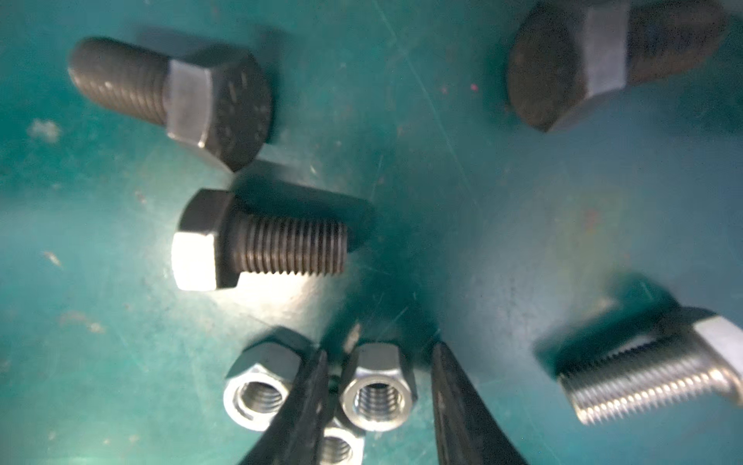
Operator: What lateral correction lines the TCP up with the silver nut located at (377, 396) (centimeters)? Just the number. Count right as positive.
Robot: -0.2
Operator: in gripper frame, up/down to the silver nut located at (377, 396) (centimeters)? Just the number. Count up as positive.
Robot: -0.2
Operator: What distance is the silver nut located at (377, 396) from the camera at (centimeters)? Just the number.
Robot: 9.0
